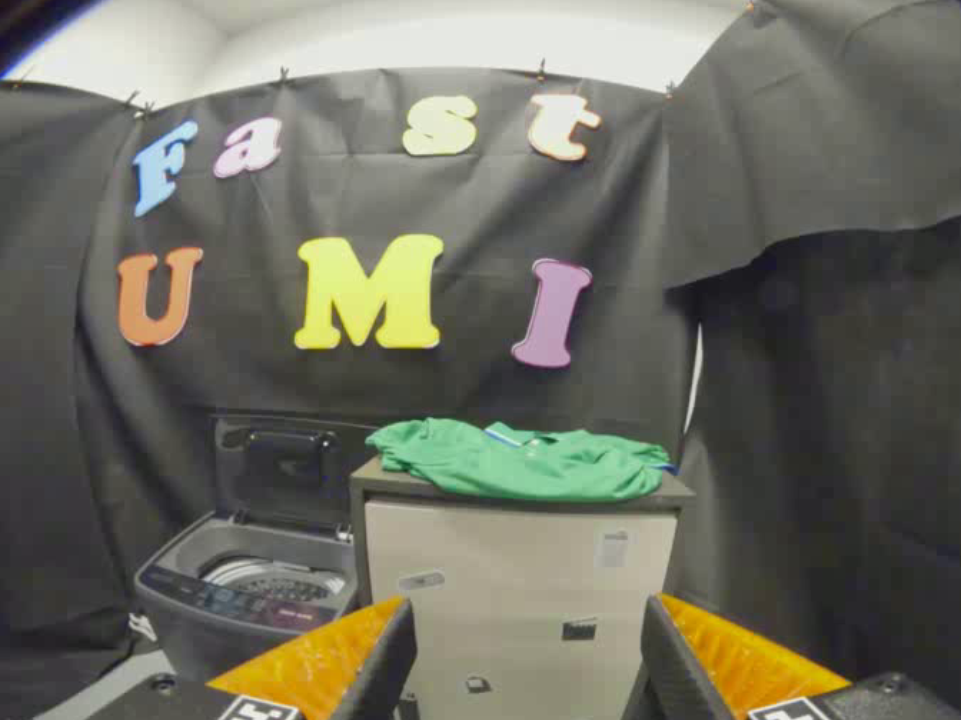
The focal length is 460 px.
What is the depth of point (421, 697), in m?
0.554
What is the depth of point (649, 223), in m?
1.044
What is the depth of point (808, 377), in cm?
68.3
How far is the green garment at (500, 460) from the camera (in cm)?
55.9
